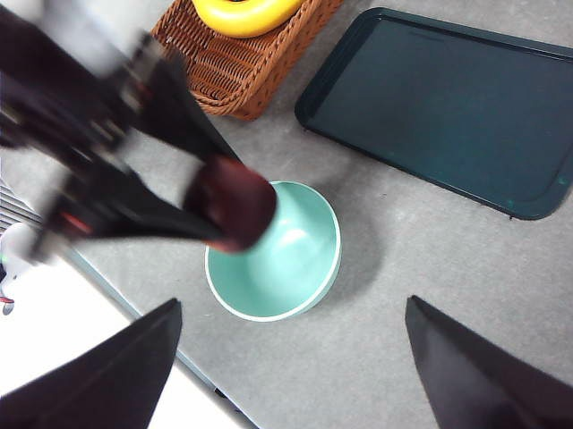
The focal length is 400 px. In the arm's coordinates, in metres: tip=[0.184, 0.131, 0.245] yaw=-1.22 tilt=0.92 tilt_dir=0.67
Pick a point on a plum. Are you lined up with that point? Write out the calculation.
Plum: at (234, 204)
Going straight down, the gripper lands at: (405, 382)
Error right in the image ~ -0.067 m
Error up in the image ~ 0.085 m
Image right, in the arm's axes = (cos(yaw), sin(yaw)) = (cos(-1.22), sin(-1.22)) = (0.344, -0.939)
Image up, in the arm's axes = (-sin(yaw), cos(yaw)) = (0.939, 0.344)
Move = error right * image right + error up * image up = -0.067 * (0.344, -0.939) + 0.085 * (0.939, 0.344) = (0.057, 0.092) m
Target = tip + move = (0.184, 0.131) + (0.057, 0.092) = (0.241, 0.223) m
Distance to move = sqrt(0.057**2 + 0.092**2) = 0.108 m
Lined up (within 0.02 m)? 0.108 >= 0.02, so no
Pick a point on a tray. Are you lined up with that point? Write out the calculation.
Tray: at (440, 102)
Going straight down, the gripper lands at: (405, 382)
Error right in the image ~ 0.064 m
Error up in the image ~ 0.245 m
Image right, in the arm's axes = (cos(yaw), sin(yaw)) = (cos(-1.22), sin(-1.22)) = (0.344, -0.939)
Image up, in the arm's axes = (-sin(yaw), cos(yaw)) = (0.939, 0.344)
Move = error right * image right + error up * image up = 0.064 * (0.344, -0.939) + 0.245 * (0.939, 0.344) = (0.252, 0.024) m
Target = tip + move = (0.184, 0.131) + (0.252, 0.024) = (0.436, 0.155) m
Distance to move = sqrt(0.252**2 + 0.024**2) = 0.253 m
Lined up (within 0.02 m)? 0.253 >= 0.02, so no
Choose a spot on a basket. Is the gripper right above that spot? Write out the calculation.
Basket: at (241, 63)
Going straight down, the gripper lands at: (405, 382)
Error right in the image ~ -0.150 m
Error up in the image ~ 0.367 m
Image right, in the arm's axes = (cos(yaw), sin(yaw)) = (cos(-1.22), sin(-1.22)) = (0.344, -0.939)
Image up, in the arm's axes = (-sin(yaw), cos(yaw)) = (0.939, 0.344)
Move = error right * image right + error up * image up = -0.150 * (0.344, -0.939) + 0.367 * (0.939, 0.344) = (0.293, 0.267) m
Target = tip + move = (0.184, 0.131) + (0.293, 0.267) = (0.477, 0.398) m
Distance to move = sqrt(0.293**2 + 0.267**2) = 0.396 m
Lined up (within 0.02 m)? 0.396 >= 0.02, so no
